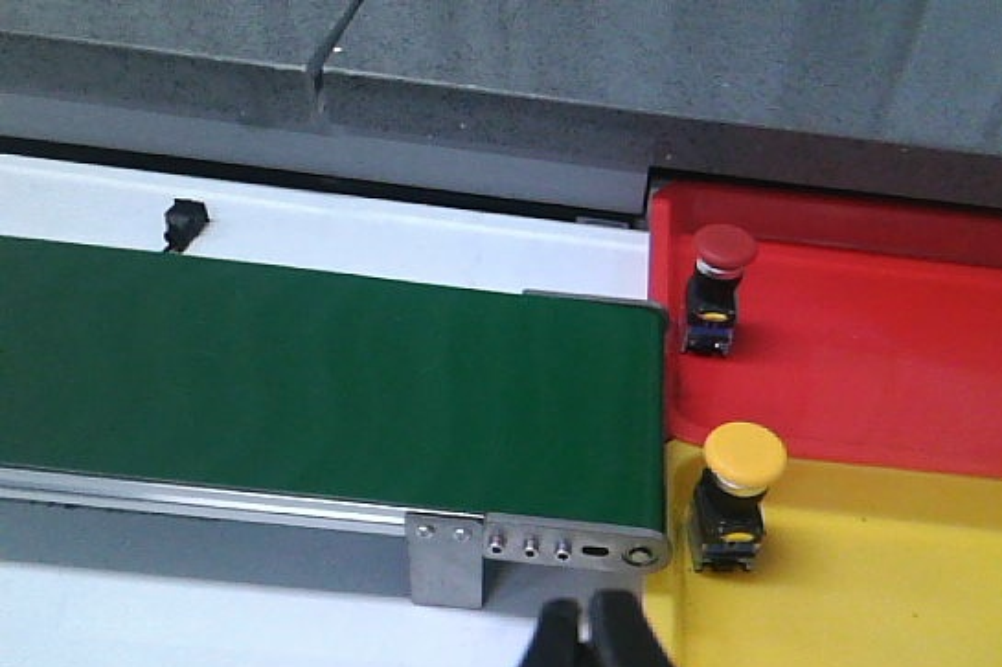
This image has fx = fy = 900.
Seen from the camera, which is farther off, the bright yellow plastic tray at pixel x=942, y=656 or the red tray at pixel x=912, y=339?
The red tray, by depth.

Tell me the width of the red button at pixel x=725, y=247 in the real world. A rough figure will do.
Looks like 35 mm.

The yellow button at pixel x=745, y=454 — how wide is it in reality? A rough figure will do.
About 36 mm across.

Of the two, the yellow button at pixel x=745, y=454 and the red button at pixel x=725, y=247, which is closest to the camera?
The yellow button is closest.

